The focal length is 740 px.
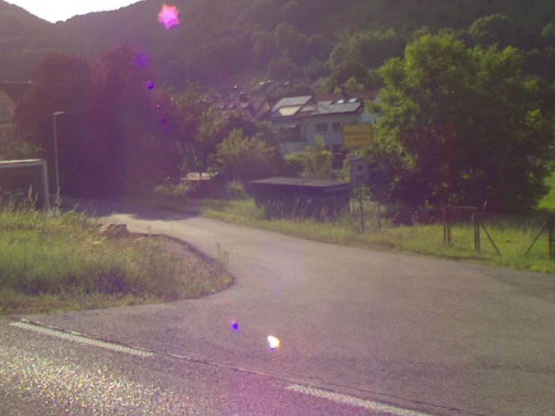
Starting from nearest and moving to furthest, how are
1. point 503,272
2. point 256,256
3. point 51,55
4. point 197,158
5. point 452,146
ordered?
point 503,272 < point 256,256 < point 452,146 < point 51,55 < point 197,158

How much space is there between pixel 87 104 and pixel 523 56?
82.9ft

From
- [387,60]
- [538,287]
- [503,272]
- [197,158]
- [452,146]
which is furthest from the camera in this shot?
[197,158]

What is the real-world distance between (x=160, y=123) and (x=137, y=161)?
448cm

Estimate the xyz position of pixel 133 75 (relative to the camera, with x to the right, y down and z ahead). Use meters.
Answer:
(-9.35, -8.35, 46.65)

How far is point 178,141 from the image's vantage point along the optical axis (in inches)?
1912

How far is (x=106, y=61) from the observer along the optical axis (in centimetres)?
4758

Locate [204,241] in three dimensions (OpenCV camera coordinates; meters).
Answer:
(-2.03, 0.88, 20.14)

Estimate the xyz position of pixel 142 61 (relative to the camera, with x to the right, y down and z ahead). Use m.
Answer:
(-8.93, -9.45, 47.86)

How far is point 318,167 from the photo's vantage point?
203 feet

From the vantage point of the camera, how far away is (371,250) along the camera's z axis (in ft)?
55.2

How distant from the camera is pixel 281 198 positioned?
29.3m

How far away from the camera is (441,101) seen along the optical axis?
114 ft

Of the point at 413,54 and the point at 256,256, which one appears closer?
the point at 256,256

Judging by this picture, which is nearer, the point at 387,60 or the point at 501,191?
the point at 501,191

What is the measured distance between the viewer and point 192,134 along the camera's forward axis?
49.3 m

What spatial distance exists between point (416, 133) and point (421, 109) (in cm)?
114

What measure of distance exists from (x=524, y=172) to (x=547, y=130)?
216cm

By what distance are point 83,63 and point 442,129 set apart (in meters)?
25.2

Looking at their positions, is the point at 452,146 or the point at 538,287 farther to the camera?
the point at 452,146

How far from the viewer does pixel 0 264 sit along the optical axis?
9.06 metres

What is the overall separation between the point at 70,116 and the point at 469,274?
1455 inches

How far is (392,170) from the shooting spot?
36.1 metres
